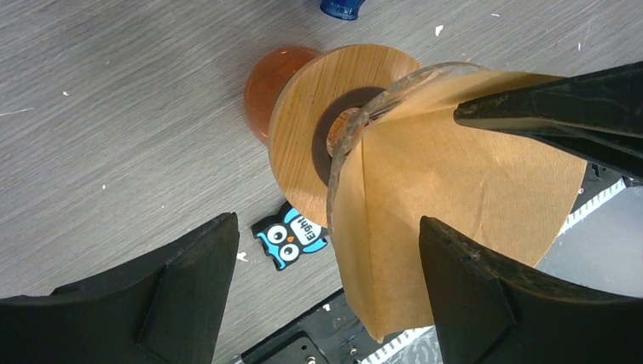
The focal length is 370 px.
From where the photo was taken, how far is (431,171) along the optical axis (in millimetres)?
175

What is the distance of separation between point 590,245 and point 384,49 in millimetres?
515

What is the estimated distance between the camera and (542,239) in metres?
0.153

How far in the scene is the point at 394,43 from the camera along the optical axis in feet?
1.070

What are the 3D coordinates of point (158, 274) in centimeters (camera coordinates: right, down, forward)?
(-3.7, 2.1, 8.5)

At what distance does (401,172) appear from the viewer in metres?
0.179

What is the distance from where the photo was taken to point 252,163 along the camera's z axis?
324 millimetres

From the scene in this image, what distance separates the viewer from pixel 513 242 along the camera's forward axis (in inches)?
6.17

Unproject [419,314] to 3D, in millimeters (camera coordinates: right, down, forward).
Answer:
(36, 49, 135)

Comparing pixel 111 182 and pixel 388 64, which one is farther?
pixel 111 182

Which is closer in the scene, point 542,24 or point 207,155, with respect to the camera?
point 207,155

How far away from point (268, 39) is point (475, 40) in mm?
202

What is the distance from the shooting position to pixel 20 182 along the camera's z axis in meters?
0.275

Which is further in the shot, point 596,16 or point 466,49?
point 596,16

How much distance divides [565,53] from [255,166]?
1.165 feet

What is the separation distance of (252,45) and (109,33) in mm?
100

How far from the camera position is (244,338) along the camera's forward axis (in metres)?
0.383

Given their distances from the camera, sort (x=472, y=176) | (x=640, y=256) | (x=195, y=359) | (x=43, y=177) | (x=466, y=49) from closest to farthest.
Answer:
1. (x=195, y=359)
2. (x=472, y=176)
3. (x=43, y=177)
4. (x=466, y=49)
5. (x=640, y=256)

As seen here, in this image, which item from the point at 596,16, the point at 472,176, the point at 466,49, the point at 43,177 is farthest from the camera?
the point at 596,16

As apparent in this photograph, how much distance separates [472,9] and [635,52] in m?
0.246

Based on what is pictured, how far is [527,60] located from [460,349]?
14.64 inches

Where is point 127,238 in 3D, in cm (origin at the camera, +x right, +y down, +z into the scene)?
(-16.2, 4.7, 31.2)

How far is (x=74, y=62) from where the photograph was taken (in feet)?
0.852
